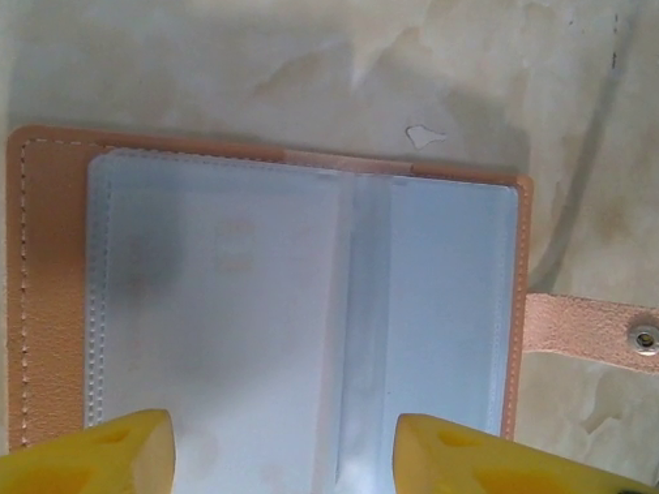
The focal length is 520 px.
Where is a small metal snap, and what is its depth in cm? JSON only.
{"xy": [649, 339], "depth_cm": 16.8}
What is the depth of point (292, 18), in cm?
12.4
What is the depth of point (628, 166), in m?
0.218
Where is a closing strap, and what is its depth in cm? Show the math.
Position in the image: (608, 334)
Endpoints: (603, 361), (612, 302)
Apparent span = sqrt((612 - 603)^2 + (361 - 302)^2) = 60 px
Physical span: about 2.1 cm
Depth = focal length * physical span / apparent span = 520 * 2.1 / 60 = 18.2 cm
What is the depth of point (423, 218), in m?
0.142
